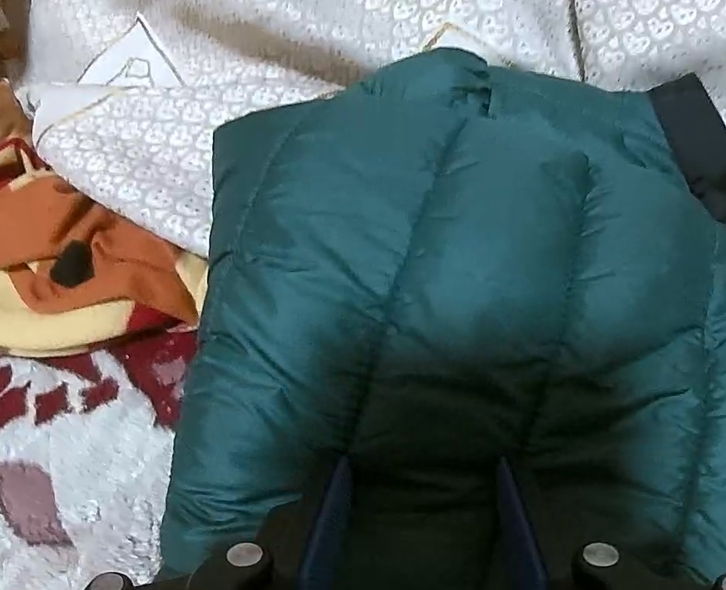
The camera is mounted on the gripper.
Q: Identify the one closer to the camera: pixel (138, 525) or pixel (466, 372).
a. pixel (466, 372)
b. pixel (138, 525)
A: a
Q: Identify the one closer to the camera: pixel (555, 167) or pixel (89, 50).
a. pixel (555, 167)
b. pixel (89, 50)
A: a
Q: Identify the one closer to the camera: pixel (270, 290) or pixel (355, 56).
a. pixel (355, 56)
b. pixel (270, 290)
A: b
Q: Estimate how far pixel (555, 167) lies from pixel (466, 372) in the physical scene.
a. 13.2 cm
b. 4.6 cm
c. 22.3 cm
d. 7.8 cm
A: d
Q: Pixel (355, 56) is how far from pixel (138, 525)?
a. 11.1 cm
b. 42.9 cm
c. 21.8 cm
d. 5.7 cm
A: c
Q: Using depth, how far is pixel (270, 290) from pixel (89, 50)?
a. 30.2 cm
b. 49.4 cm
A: a
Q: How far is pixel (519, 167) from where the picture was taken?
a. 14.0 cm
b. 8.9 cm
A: a
